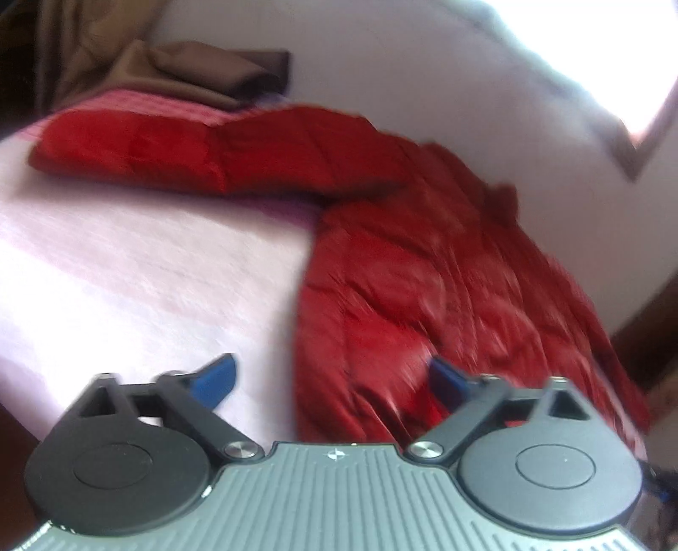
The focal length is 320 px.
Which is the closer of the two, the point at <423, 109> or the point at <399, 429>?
point at <399, 429>
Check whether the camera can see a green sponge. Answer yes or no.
no
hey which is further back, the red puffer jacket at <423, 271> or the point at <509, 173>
point at <509, 173>
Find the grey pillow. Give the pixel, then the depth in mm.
not visible
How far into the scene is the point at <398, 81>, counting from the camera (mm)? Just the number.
488
